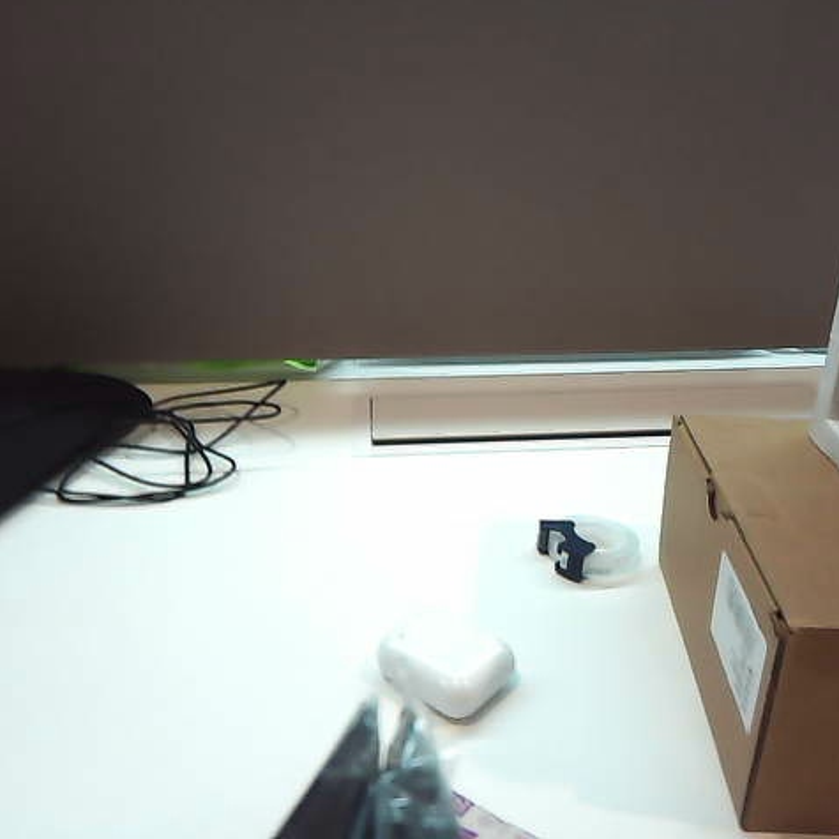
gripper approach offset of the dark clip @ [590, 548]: 27.5 centimetres
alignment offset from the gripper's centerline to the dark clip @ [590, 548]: right: 7.3 centimetres; down: 18.8 centimetres
